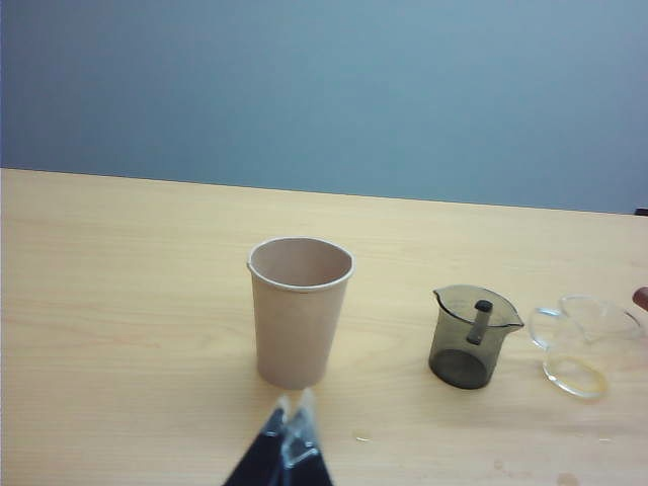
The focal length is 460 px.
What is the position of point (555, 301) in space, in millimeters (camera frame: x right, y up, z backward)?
(238, -61, -494)

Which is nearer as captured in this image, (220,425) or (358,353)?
(220,425)

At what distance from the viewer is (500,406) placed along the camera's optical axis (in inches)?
13.47

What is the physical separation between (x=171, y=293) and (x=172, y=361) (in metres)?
0.098

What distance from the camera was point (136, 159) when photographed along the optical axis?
690 millimetres

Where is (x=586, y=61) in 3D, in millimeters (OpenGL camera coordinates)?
(365, 263, -663)

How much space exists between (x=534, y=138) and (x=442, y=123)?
0.147 m

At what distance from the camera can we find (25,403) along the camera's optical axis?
298mm

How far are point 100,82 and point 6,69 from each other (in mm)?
125

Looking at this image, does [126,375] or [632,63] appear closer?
[126,375]

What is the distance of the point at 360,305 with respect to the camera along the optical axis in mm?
446

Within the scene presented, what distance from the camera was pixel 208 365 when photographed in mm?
349

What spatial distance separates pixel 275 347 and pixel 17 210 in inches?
16.97

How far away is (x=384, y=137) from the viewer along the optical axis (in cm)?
69.6

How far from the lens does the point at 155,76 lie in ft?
2.097

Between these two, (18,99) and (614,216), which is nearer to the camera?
(18,99)

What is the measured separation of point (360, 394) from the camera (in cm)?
33.8

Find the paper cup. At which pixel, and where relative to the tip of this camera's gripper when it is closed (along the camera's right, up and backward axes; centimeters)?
(301, 322), offset (-1.1, -1.3, -20.6)
